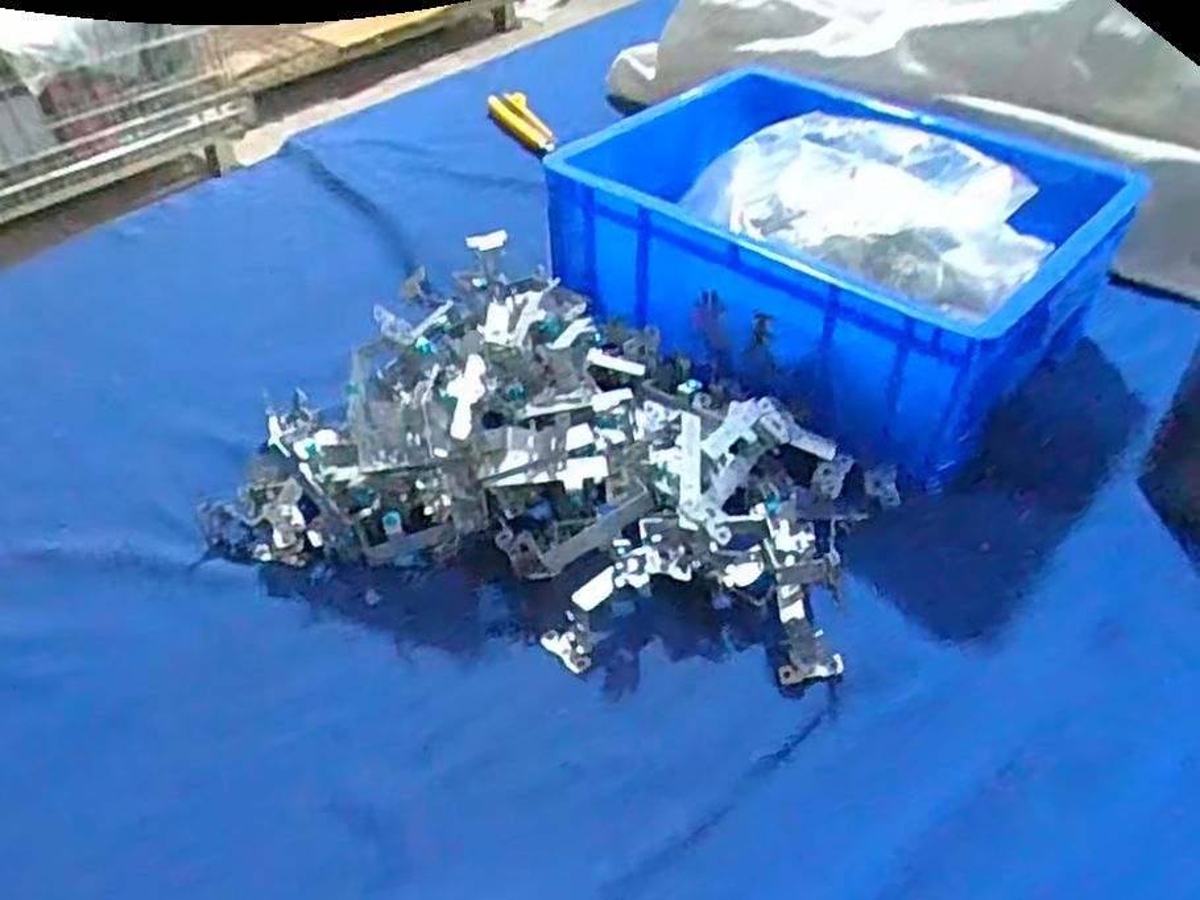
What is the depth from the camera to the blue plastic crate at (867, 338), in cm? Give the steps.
Edges: (577, 139), (1051, 357)
Real size across the line of sight ≈ 36.8 cm
Size in the image = √((1051 - 577)² + (357 - 139)²) = 522 px
Focal length ≈ 950 px
Depth = focal length × real size / size in the image = 950 × 36.8 / 522 = 67.0 cm
